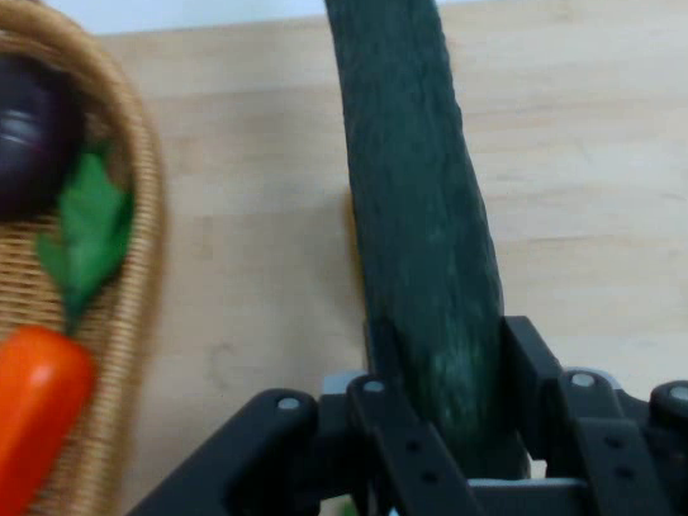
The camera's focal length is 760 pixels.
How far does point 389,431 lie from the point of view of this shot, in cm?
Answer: It's about 12.6 centimetres away.
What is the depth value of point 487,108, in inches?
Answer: 15.9 inches from the camera.
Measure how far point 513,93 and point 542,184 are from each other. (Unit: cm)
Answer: Around 5.6 centimetres.
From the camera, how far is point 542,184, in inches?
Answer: Point 542,184 sits about 15.0 inches away.
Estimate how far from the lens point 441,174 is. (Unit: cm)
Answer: Roughly 19.5 centimetres from the viewpoint.
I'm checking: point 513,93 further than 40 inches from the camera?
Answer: No.
